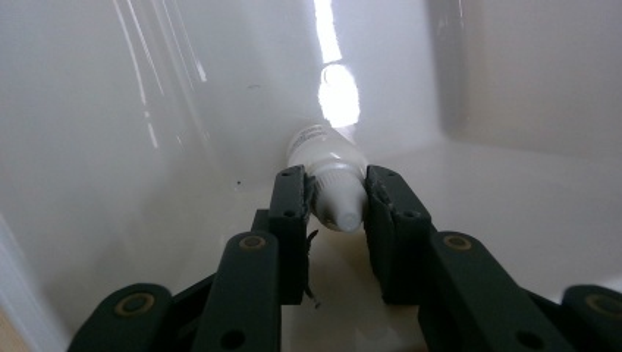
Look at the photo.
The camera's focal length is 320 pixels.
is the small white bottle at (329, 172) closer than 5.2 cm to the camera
No.
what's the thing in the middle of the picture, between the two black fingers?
it's a small white plastic bottle with a ridged cap.
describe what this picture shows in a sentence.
a black two-fingered gripper has its fingers around a small white bottle inside a shiny white plastic container.
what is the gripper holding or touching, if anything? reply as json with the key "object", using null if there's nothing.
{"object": "small white bottle"}
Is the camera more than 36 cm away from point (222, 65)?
No.
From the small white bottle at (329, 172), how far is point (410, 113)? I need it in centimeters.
9.4 cm.
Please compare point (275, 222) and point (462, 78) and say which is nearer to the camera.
Point (275, 222).
